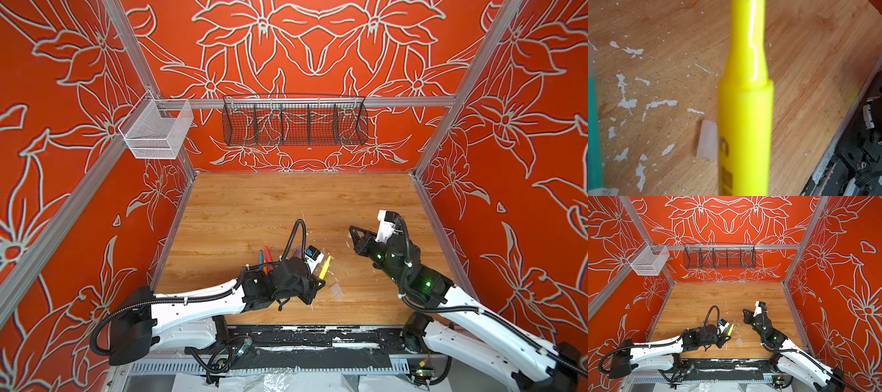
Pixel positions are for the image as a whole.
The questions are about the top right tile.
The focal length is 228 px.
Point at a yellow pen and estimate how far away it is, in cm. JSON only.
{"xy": [745, 112], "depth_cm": 5.7}
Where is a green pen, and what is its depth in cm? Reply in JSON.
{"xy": [588, 119], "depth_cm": 19.6}
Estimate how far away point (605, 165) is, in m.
0.200
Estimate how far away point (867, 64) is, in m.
0.398
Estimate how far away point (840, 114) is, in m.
0.332
